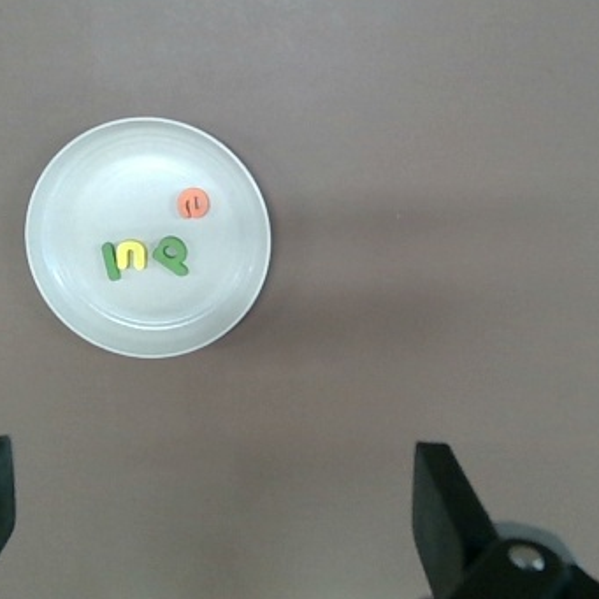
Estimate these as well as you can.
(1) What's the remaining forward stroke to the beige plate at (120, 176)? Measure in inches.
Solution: 16.0 inches
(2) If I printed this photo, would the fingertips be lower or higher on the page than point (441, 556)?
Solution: higher
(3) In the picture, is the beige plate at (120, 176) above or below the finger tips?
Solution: above
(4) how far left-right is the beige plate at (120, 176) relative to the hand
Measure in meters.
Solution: 0.104 meters left
